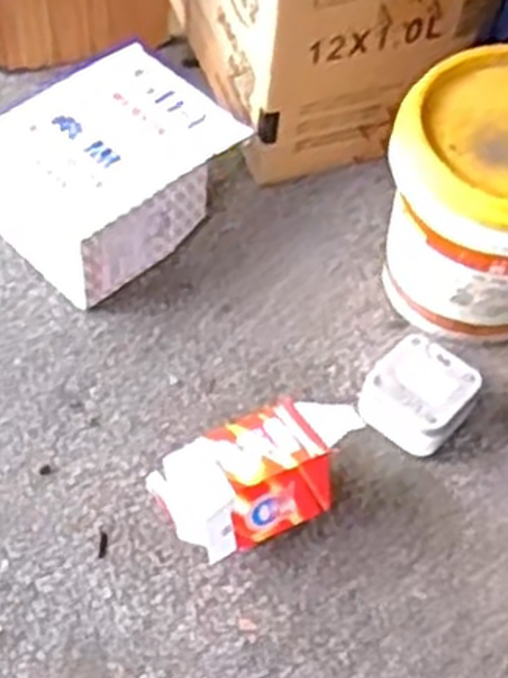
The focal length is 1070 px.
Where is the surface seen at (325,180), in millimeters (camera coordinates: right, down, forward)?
(64, -145, 1022)

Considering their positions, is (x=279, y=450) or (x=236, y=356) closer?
(x=279, y=450)

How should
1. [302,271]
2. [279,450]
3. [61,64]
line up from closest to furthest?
[279,450] → [302,271] → [61,64]

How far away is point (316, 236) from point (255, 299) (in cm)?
9.2

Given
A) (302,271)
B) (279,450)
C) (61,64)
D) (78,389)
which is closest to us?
(279,450)

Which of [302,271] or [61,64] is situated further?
[61,64]

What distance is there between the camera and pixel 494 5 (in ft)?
3.03

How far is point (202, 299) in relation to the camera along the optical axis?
3.038ft

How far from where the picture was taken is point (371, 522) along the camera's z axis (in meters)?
0.81

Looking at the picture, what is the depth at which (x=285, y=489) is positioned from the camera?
0.76 m

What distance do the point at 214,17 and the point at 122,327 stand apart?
310mm

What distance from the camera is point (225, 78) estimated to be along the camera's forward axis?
1.02 metres

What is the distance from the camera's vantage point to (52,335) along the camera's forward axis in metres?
0.89

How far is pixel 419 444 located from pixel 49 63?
1.767ft

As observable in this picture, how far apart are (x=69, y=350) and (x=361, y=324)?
247 mm

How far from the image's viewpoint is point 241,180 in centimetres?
101.1

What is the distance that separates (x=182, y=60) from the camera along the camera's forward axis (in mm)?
1108

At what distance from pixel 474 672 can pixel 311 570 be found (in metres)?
0.13

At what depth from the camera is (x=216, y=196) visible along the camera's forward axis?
3.267 feet

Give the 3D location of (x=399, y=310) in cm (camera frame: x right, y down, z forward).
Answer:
(12.0, -2.2, 92.3)

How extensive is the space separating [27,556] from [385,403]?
0.978 feet

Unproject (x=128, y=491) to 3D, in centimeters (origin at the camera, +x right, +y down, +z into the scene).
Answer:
(-9.6, 11.8, 80.9)

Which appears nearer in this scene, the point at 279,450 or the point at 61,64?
the point at 279,450
